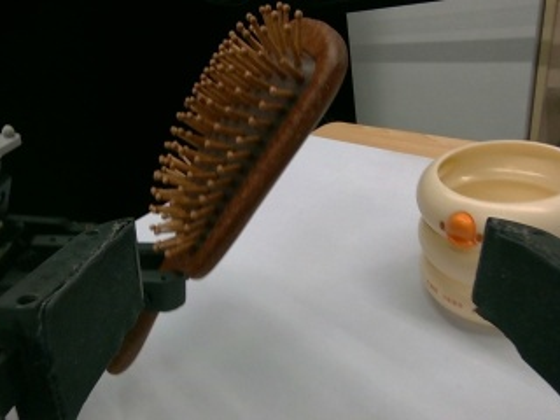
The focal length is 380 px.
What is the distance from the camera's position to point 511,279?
3.34 inches

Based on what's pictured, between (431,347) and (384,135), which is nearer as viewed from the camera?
(431,347)

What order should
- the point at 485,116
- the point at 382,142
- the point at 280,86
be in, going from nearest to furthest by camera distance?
1. the point at 280,86
2. the point at 382,142
3. the point at 485,116

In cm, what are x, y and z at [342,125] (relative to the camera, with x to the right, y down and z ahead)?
(10.8, -14.8, 66.4)

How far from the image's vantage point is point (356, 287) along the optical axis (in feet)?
1.049

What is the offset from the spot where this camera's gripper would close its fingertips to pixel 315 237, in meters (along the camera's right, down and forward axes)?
(0.030, 0.021, 0.277)

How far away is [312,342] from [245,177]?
0.175 meters

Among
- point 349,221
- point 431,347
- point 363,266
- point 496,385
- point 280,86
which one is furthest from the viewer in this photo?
point 349,221

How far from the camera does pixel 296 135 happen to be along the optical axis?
14.3 cm

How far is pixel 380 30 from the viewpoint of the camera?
151.3cm

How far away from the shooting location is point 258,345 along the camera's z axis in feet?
0.959

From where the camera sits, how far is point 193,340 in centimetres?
31.1

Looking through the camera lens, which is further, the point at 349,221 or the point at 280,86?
the point at 349,221

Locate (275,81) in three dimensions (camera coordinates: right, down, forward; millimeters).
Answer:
(-2, -52, 153)

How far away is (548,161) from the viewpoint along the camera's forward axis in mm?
246

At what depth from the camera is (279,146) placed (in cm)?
14.7

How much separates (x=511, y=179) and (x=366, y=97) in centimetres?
155.5

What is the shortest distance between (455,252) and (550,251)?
0.560 feet

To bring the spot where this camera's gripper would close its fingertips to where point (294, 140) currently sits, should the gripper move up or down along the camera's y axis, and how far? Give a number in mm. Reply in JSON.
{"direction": "up", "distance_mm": 33}

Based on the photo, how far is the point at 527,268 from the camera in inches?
3.17

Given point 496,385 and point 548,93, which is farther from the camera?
point 548,93

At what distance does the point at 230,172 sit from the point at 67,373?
104 millimetres

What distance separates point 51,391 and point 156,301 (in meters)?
0.148

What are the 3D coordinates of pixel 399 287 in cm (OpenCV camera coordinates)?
(9.6, 6.3, 30.8)

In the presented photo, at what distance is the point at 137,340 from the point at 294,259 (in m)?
0.182

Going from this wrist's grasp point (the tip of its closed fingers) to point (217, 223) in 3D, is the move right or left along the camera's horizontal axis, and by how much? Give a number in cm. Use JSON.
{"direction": "left", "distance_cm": 3.3}

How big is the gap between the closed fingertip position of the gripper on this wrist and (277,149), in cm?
4.7
